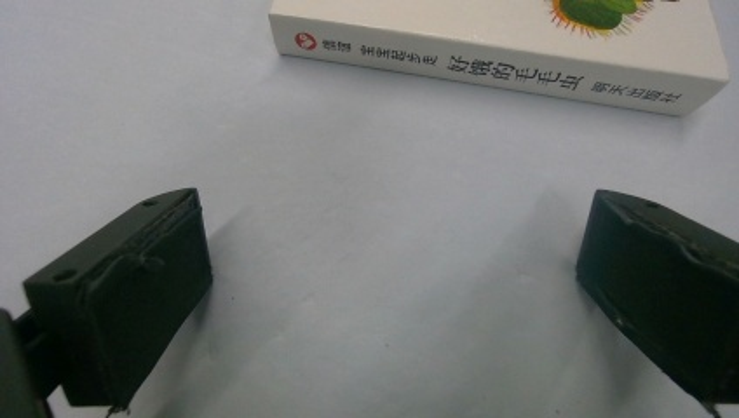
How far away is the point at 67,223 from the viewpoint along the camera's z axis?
0.10 m

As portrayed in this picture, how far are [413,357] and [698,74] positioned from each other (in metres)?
0.11

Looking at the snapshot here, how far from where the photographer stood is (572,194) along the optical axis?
10.6 centimetres

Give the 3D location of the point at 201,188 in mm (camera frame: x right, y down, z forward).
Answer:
(-47, -6, 105)

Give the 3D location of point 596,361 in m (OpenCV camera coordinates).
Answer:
(0.054, 0.036, 0.089)

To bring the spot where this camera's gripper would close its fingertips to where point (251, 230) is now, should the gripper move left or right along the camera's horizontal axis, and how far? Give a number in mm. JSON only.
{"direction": "left", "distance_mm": 41}

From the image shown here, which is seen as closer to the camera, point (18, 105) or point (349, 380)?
point (349, 380)

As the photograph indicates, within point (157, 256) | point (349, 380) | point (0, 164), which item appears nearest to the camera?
point (157, 256)

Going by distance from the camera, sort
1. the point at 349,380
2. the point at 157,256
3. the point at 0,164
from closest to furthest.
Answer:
the point at 157,256 < the point at 349,380 < the point at 0,164

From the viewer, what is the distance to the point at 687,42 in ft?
0.36

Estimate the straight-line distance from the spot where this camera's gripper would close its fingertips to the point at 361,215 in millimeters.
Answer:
15

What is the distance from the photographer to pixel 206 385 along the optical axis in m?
0.09

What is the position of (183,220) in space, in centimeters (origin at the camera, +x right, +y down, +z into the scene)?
(-3.6, 0.2, 7.4)

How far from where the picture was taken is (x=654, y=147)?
0.11m

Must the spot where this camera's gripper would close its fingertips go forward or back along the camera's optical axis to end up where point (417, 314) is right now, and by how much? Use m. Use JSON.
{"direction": "back", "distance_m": 0.019}

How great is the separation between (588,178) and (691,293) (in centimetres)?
5.4

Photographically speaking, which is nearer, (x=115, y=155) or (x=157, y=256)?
(x=157, y=256)

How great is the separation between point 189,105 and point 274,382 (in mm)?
84

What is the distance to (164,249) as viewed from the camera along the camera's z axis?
0.07m

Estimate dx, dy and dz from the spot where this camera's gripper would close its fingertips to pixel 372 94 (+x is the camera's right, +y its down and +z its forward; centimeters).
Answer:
(-0.9, -3.8, 0.7)

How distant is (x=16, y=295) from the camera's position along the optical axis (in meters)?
0.09

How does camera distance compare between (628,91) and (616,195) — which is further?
(628,91)

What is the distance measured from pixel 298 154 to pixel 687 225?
0.09 m

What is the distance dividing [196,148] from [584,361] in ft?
0.38

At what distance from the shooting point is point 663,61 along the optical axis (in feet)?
0.35

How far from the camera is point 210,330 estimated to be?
0.09 meters

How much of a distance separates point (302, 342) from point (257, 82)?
8.0 cm
